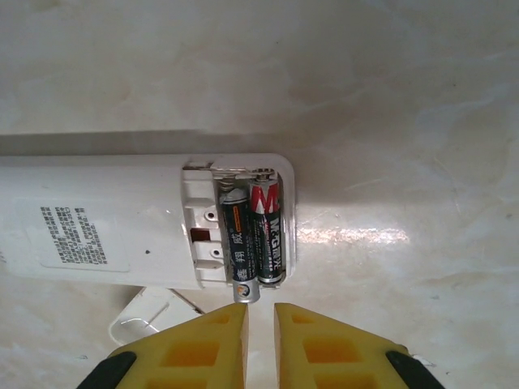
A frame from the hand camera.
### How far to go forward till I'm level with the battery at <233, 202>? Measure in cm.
2.8

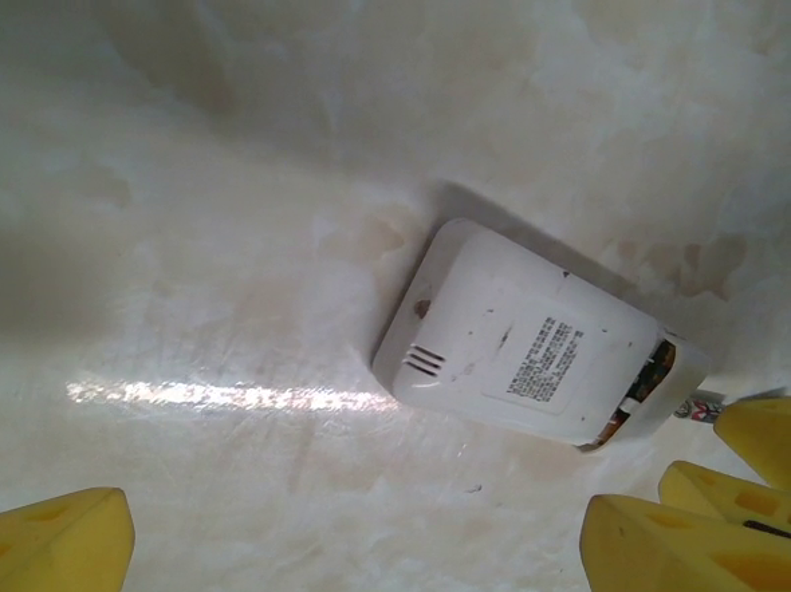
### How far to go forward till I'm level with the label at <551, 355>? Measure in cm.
7.1

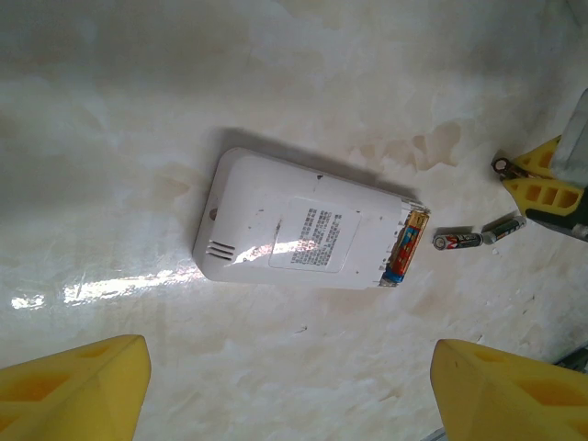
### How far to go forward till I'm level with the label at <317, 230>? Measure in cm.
7.1

